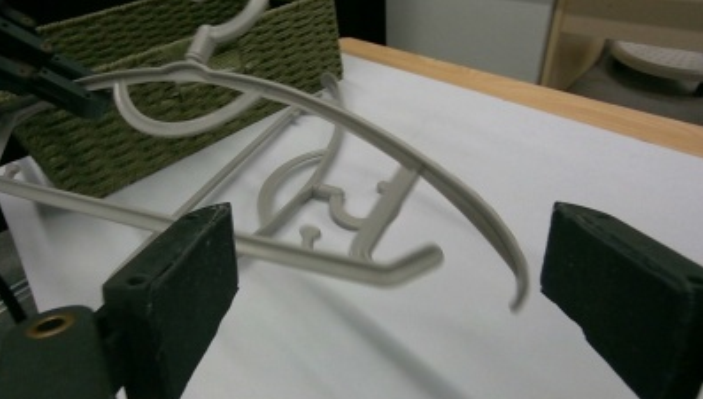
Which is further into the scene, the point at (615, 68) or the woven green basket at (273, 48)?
The point at (615, 68).
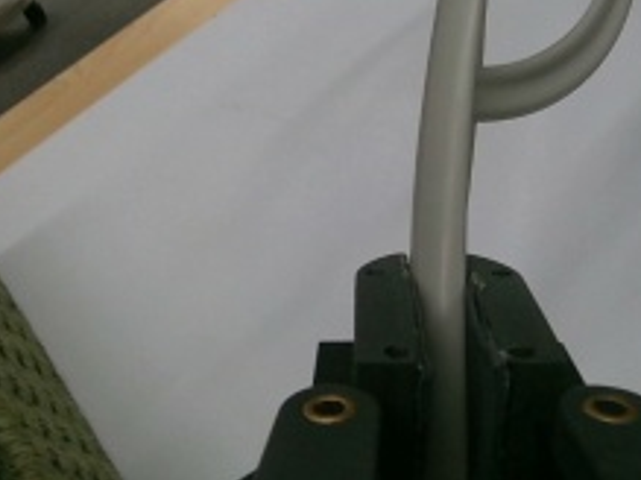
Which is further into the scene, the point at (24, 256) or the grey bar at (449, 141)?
The point at (24, 256).
